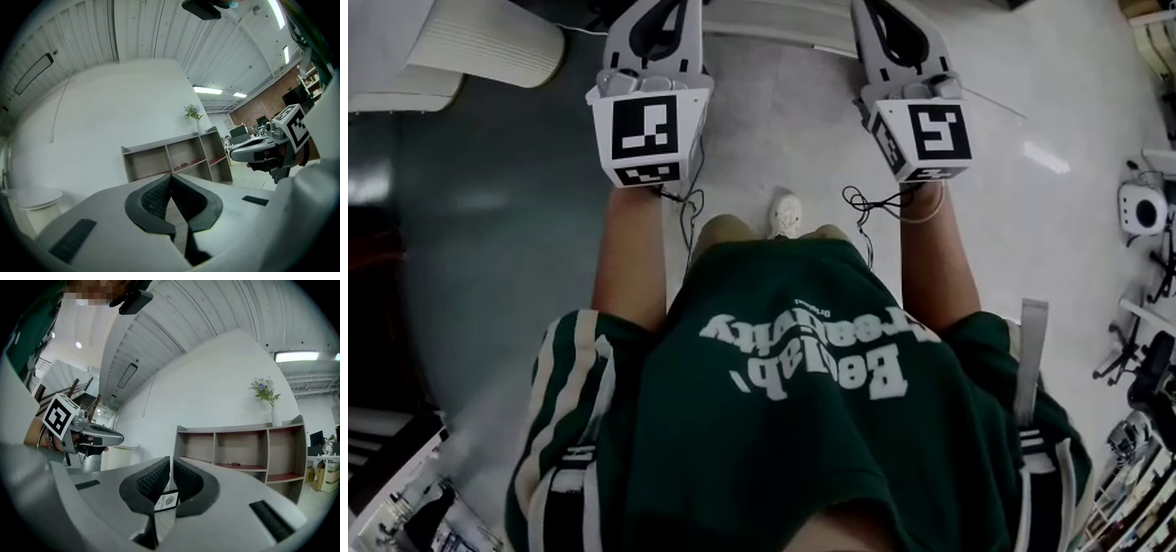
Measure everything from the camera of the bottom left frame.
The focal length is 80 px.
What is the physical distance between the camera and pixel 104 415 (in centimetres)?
483.7

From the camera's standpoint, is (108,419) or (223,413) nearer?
(223,413)

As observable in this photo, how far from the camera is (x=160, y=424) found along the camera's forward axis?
1102 millimetres

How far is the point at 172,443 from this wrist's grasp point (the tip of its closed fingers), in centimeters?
78.0

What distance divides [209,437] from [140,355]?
218.6cm

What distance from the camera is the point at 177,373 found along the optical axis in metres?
1.276

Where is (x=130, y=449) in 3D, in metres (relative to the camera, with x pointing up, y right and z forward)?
(-0.449, -0.547, 0.993)

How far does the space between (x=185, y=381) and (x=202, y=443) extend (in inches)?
32.60

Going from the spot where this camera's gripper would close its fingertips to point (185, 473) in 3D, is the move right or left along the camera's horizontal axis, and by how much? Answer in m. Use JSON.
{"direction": "right", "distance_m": 0.023}

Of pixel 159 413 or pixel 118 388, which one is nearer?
pixel 159 413

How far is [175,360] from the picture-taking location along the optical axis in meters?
1.521

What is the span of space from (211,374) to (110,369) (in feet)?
9.302

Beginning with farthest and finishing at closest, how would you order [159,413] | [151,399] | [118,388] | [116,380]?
[118,388] → [116,380] → [151,399] → [159,413]

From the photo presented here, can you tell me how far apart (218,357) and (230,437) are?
95.1 cm

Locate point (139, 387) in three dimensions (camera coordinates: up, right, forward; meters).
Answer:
(1.039, -1.107, 2.638)

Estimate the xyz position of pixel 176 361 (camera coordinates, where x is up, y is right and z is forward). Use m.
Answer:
(1.145, 0.110, 1.483)

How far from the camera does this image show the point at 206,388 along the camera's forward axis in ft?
2.582

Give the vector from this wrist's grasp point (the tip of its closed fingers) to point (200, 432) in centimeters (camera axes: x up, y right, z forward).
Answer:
(-6.1, 21.6, 43.4)

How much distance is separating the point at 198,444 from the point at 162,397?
0.929 meters

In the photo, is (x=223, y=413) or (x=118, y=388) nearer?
(x=223, y=413)

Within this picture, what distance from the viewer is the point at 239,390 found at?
544 millimetres

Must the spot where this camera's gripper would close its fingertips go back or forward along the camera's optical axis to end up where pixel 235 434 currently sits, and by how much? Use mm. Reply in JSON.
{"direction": "forward", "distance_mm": 351}

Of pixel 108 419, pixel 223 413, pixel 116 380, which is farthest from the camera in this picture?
pixel 108 419

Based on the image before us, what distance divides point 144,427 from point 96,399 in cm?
349.8

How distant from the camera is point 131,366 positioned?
1520 millimetres

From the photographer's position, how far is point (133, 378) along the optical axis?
7.718 feet

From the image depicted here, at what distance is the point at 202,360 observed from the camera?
97.0cm
